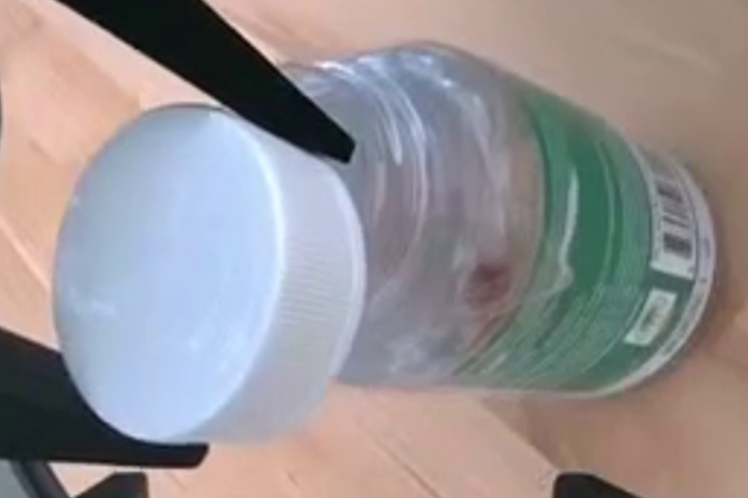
Question: Give your best guess for how wide the bottle near (484, 257) is.
Answer: Roughly 55 millimetres

Question: How far is the green label near (618, 292) from where the picture was taken?
Answer: Roughly 175 millimetres

Question: What is the distance between the camera and the bottle near (484, 257)?
Answer: Roughly 149 millimetres

